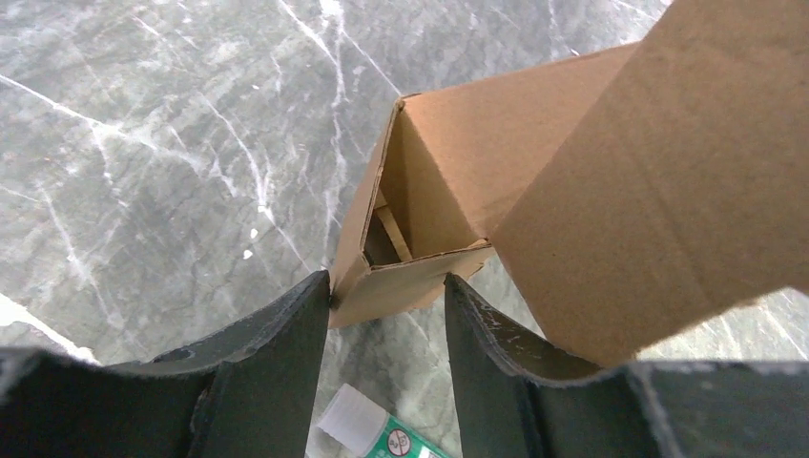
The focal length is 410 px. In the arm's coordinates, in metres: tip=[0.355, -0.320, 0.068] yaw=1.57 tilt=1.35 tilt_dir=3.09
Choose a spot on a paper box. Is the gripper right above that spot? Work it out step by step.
Paper box: pixel (611, 161)
Where the gripper would land: (385, 281)
Gap right in the image: about 0.023 m
Gap up in the image: about -0.005 m, after correcting for the viewing angle (in raw pixels, the point is above the landing spot)
Image right, in the arm's axes = (cos(yaw), sin(yaw)) = (cos(1.57), sin(1.57)) = (0.001, 1.000)
Image up, in the arm's axes = (-sin(yaw), cos(yaw)) = (-1.000, 0.001)
Move = gap right * image right + gap up * image up = 0.023 * (0.001, 1.000) + (-0.005) * (-1.000, 0.001) = (0.005, 0.023) m
Goal = tip + move = (0.355, -0.320) + (0.005, 0.023) = (0.360, -0.297) m
Distance to move = sqrt(0.005^2 + 0.023^2) = 0.024 m
Lined up (within 0.02 m)? 0.024 >= 0.02, so no
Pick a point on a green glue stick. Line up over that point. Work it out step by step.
Green glue stick: pixel (369, 431)
Where the gripper would land: (385, 281)
Gap right in the image: about 0.002 m
Gap up in the image: about -0.050 m
Image right, in the arm's axes = (cos(yaw), sin(yaw)) = (cos(1.57), sin(1.57)) = (0.001, 1.000)
Image up, in the arm's axes = (-sin(yaw), cos(yaw)) = (-1.000, 0.001)
Move = gap right * image right + gap up * image up = 0.002 * (0.001, 1.000) + (-0.050) * (-1.000, 0.001) = (0.050, 0.002) m
Goal = tip + move = (0.355, -0.320) + (0.050, 0.002) = (0.405, -0.318) m
Distance to move = sqrt(0.050^2 + 0.002^2) = 0.050 m
Lined up before moving (within 0.02 m)? 0.050 >= 0.02, so no
